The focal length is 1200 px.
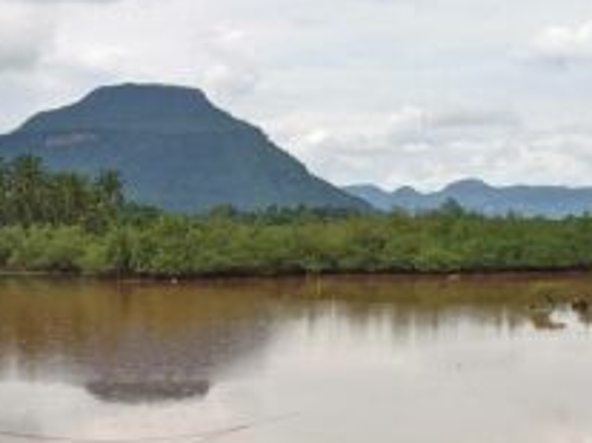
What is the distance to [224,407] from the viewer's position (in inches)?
1042

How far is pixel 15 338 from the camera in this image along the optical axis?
41.6 metres

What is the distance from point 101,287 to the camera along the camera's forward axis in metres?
72.0

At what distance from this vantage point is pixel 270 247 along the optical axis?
259ft

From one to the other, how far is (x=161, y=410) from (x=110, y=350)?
1186cm

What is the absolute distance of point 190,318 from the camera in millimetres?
49274

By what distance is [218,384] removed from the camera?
29.9 metres

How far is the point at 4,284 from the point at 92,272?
6.41m

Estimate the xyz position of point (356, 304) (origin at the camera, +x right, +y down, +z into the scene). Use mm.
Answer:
(2883, 3923, 56969)

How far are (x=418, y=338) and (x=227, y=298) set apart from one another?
69.4 feet

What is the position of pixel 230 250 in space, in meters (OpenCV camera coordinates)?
(-4.01, 1.84, 78.39)

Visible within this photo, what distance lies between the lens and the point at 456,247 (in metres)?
78.7

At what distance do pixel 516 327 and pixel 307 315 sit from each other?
933cm

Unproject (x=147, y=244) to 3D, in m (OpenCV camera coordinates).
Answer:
(-9.05, 1.45, 77.79)

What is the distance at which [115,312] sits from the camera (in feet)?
173

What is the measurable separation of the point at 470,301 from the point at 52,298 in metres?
20.6

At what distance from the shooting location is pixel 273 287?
69987mm
